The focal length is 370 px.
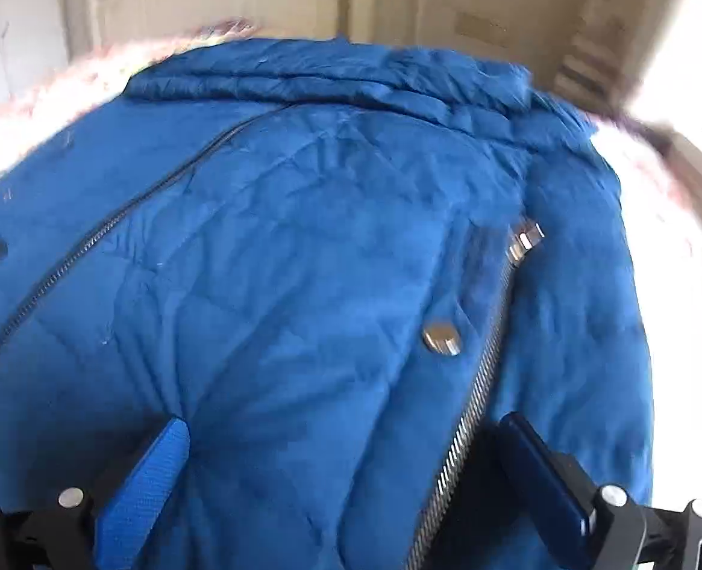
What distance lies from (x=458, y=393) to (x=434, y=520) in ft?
0.142

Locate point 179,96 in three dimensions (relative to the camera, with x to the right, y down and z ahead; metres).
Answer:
(-0.163, -0.186, 0.302)

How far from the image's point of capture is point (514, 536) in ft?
0.271

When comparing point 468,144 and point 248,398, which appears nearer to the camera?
point 248,398

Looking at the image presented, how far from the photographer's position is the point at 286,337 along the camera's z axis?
0.409 ft

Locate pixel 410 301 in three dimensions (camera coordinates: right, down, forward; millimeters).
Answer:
(23, 6, 142)

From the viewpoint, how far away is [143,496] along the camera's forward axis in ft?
0.227

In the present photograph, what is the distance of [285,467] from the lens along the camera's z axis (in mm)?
96

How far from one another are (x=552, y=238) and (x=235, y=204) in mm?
165

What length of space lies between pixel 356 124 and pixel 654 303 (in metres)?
0.234

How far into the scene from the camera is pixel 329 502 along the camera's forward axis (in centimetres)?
9.0

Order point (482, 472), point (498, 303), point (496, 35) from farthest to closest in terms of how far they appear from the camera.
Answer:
point (496, 35), point (498, 303), point (482, 472)

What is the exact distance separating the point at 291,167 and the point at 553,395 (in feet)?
0.561

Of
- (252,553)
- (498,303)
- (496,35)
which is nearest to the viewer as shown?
(252,553)

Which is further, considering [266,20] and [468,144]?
[266,20]

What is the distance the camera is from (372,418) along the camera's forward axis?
0.358ft

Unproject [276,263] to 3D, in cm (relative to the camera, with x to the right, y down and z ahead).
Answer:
(-3.0, -0.9, 14.9)

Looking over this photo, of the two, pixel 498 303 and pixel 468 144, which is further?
pixel 468 144

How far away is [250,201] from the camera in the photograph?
17.7 centimetres

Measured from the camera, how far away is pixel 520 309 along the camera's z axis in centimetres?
14.7

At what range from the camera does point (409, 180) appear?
202 mm

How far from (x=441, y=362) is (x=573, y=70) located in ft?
3.109

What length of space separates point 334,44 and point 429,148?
211 millimetres
